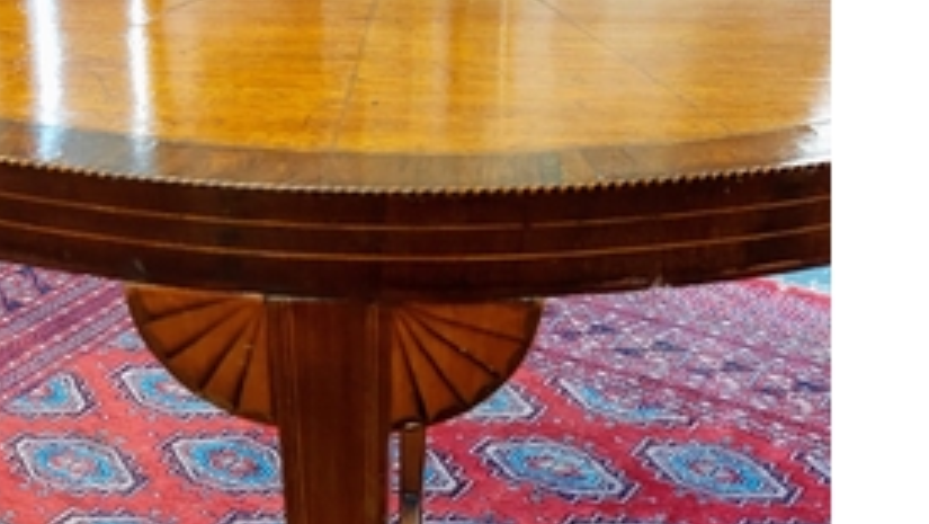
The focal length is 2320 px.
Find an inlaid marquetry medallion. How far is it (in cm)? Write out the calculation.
Position in the image: (420, 349)
Edges: (140, 336), (521, 360)
Apparent size = √((521 - 140)² + (360 - 336)²) = 382 px
Physical size ≈ 32.1 cm
Distance = focal length × physical size / apparent size = 2320 × 32.1 / 382 = 195.0 cm
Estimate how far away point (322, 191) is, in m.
1.24
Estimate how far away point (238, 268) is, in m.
1.26
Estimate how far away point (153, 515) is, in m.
2.41
